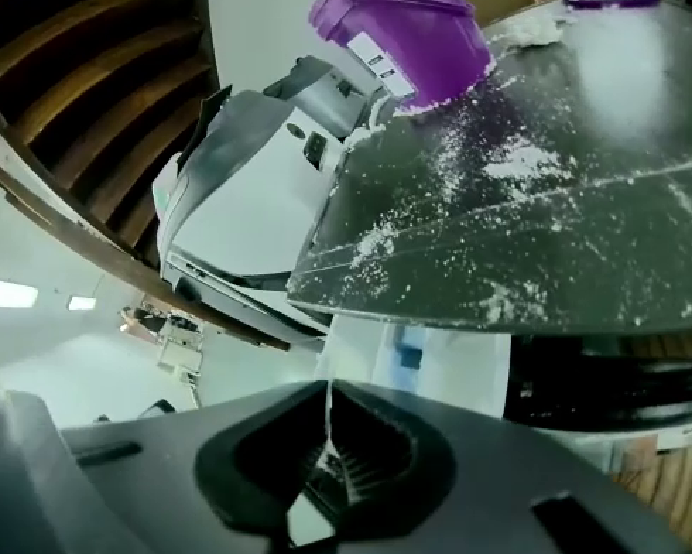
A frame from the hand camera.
What distance separates the drawer seen at (422,362) from the camera? Roughly is fine. Answer in a sentence.
It's about 6 in away.
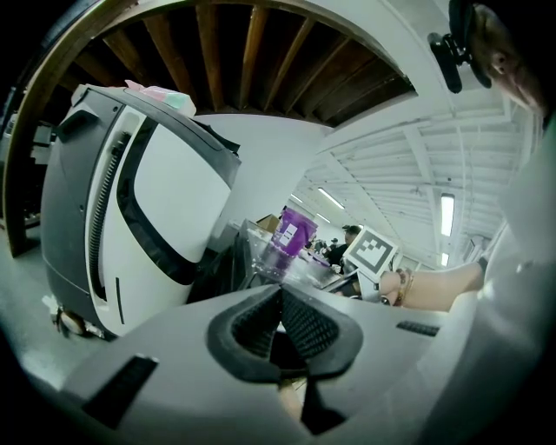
What distance separates the bucket seen at (294,232) from the camera? Roughly is fine. Answer in a sentence.
It's about 20 in away.
